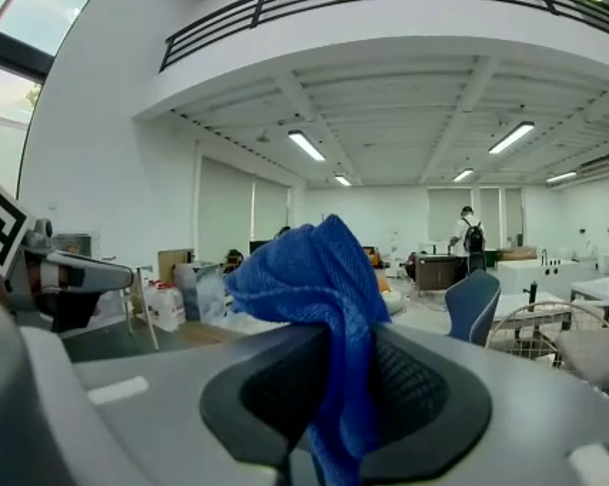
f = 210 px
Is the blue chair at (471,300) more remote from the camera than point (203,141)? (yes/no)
no
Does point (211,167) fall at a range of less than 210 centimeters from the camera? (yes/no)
no
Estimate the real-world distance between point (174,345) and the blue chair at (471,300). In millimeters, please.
~2415 millimeters
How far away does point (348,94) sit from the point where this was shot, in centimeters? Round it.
~212 centimeters
